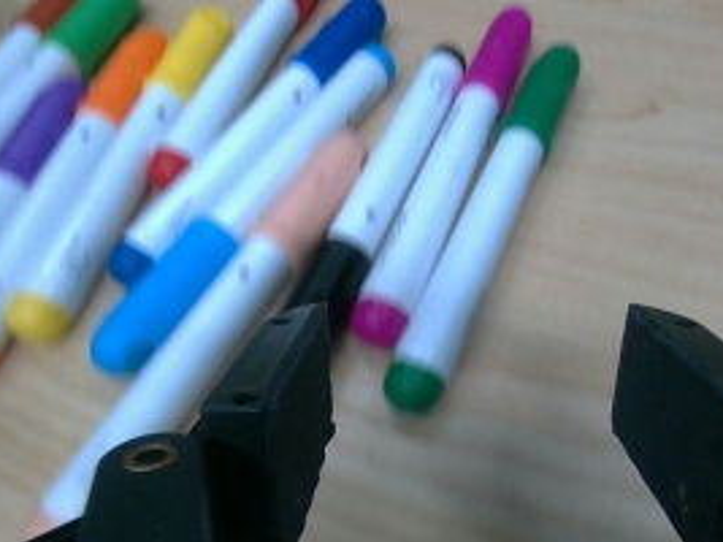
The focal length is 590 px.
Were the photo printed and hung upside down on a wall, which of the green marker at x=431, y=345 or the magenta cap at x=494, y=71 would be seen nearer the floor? the magenta cap
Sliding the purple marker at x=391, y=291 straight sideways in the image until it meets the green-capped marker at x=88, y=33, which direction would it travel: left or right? left
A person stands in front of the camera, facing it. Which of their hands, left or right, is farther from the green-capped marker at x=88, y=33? left
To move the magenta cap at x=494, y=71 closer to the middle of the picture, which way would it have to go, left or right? left
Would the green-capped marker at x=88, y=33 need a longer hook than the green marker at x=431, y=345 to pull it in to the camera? yes
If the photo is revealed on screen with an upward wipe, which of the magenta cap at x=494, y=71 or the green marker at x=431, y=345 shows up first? the green marker
